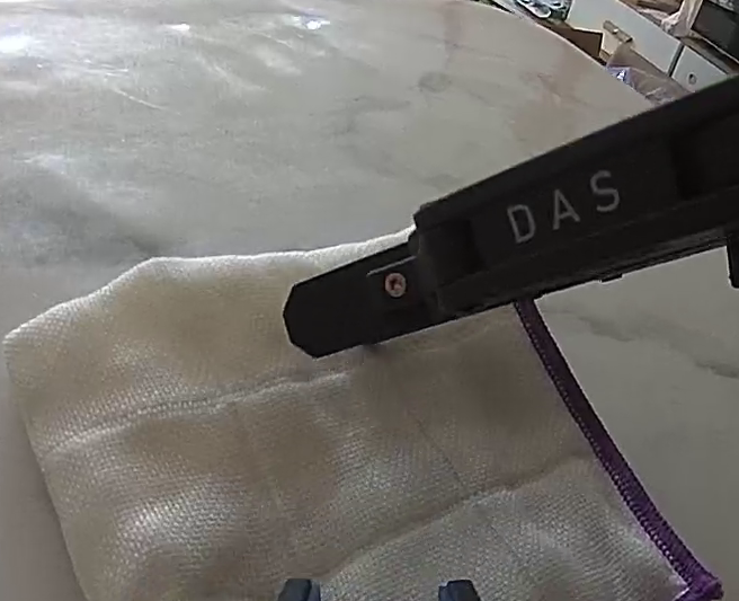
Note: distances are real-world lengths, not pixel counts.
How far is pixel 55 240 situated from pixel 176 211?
4.3 cm

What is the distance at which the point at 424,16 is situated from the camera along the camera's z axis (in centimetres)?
49.4

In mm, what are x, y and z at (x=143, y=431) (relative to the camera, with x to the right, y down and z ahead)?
(-50, 28, 178)

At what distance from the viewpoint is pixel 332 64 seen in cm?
39.8

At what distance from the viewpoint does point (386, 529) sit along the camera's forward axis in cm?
17.6

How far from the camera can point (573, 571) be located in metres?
0.17

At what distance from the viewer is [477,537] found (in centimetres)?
17.8

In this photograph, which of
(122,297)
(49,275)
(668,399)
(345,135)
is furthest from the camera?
(345,135)

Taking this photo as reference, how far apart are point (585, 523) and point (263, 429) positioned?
7.8 centimetres

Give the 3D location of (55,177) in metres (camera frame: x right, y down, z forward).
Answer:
(-0.107, -0.044, 0.271)

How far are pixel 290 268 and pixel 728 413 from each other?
0.15 m

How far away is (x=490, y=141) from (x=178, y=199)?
156 millimetres

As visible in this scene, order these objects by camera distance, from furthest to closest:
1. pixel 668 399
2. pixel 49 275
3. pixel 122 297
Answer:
1. pixel 668 399
2. pixel 49 275
3. pixel 122 297

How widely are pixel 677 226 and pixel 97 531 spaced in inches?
4.88

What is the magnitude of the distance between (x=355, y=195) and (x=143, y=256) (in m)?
0.09

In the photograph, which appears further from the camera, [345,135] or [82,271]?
[345,135]

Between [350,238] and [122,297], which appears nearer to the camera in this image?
[122,297]

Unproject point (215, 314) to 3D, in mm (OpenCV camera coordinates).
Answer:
(-37, 3, 202)

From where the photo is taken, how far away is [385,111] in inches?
14.55

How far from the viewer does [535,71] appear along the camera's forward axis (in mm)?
465

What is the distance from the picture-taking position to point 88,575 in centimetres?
15.3

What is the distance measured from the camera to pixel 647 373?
263 millimetres

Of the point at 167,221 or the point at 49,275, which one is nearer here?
the point at 49,275
